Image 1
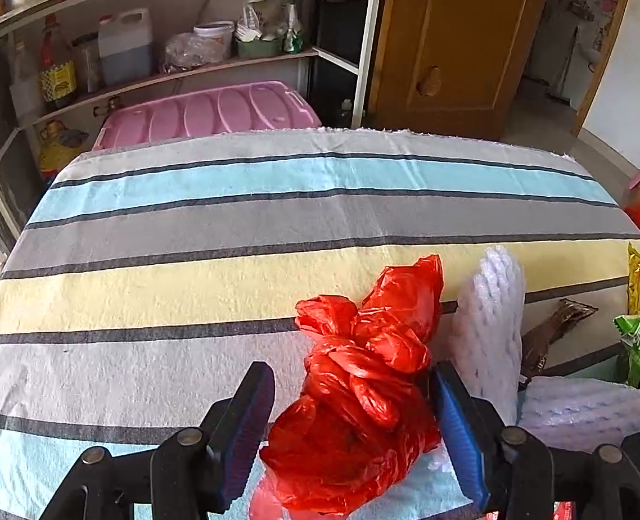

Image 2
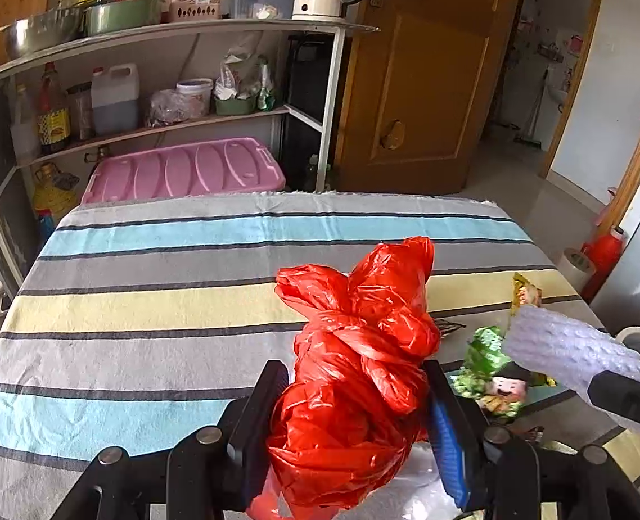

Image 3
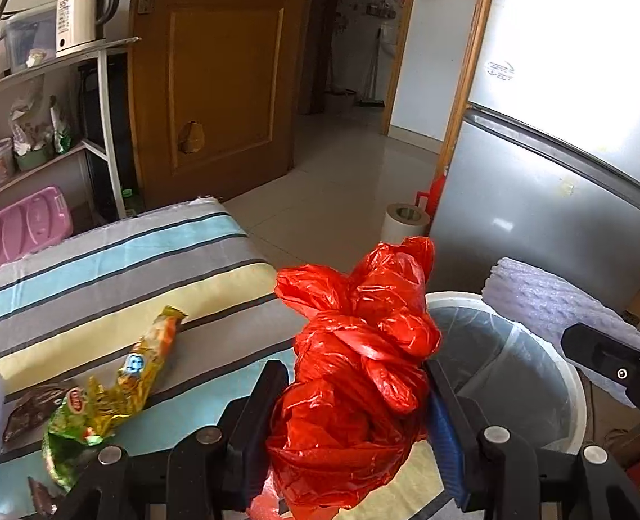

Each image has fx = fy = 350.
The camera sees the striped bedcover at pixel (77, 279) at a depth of 28.5 centimeters.
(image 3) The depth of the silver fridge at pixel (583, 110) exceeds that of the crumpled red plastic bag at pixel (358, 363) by 32.5 centimeters.
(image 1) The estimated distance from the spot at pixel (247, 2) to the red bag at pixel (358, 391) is 99.3 centimeters.
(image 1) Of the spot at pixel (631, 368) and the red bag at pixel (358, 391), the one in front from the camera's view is the red bag at pixel (358, 391).
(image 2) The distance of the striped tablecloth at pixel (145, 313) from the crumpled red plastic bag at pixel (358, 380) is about 21.4 centimeters.
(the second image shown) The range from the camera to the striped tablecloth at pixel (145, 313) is 24.3 centimeters.
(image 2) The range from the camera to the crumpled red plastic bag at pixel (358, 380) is 8.9 centimeters.
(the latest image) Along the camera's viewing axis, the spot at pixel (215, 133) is 122.0 centimeters out.
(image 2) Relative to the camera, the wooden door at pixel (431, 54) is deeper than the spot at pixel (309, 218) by 70.4 centimeters.
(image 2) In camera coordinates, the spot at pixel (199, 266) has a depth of 29.1 centimeters.
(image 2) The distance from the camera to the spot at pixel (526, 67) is 256.8 centimeters.
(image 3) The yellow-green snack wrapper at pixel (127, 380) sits 19.1 centimeters from the camera.
